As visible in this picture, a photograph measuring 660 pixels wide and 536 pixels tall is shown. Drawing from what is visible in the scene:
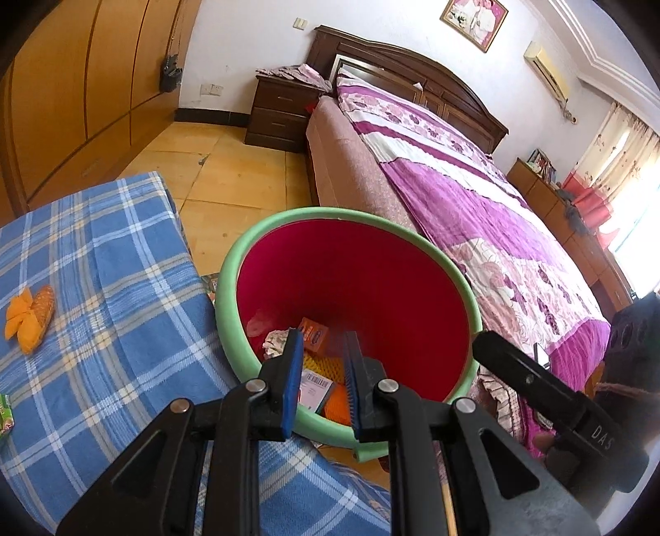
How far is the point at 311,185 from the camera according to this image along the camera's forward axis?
132.1cm

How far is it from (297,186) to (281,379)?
142.0 centimetres

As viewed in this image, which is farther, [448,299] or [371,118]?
[371,118]

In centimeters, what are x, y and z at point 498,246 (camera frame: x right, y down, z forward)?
(46.4, -7.2, 56.8)

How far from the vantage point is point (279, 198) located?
49.70 inches

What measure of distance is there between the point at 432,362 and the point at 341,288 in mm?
163

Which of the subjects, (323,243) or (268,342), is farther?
(268,342)

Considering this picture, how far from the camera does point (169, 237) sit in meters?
0.212

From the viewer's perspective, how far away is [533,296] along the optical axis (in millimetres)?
478

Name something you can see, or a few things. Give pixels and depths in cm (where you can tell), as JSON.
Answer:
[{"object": "green packet", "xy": [5, 414]}, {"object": "orange snack wrapper", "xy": [29, 318]}, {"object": "blue checked tablecloth", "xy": [103, 289]}, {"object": "orange packet", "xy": [314, 334], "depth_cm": 38.8}, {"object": "bed", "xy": [474, 198]}]

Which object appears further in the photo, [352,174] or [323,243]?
[352,174]

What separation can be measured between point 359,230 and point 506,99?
2.748 metres

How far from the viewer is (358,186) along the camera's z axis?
73.8 centimetres

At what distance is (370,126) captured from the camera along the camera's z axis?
102.3 centimetres

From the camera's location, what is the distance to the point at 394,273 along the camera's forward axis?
317 millimetres

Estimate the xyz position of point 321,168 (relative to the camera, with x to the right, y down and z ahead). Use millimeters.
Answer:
(-26, -485, 1109)

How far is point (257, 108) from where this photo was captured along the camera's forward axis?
4.420ft

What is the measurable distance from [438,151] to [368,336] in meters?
1.288
